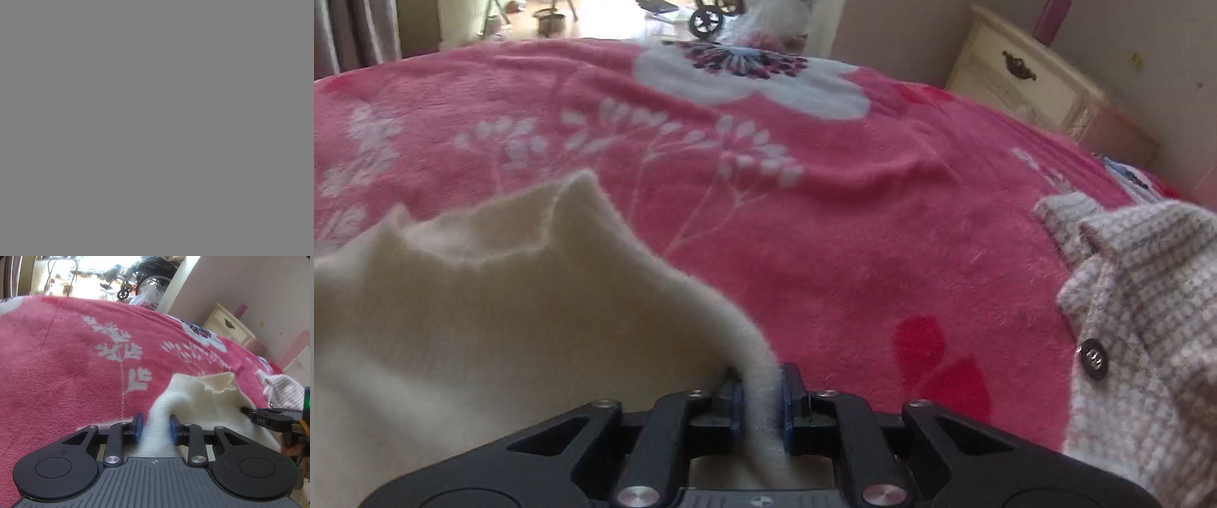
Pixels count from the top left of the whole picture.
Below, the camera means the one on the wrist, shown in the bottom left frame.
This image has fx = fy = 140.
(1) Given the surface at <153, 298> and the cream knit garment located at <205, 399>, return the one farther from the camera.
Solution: It would be the surface at <153, 298>.
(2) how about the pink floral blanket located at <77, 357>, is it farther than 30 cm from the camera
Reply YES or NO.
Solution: NO
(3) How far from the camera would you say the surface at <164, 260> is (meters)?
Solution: It's roughly 1.189 m from the lens.
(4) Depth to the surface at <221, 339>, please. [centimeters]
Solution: About 50.3 cm from the camera.
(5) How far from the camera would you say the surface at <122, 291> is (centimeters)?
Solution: Approximately 154.0 cm.
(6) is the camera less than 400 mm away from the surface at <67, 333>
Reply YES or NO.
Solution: YES
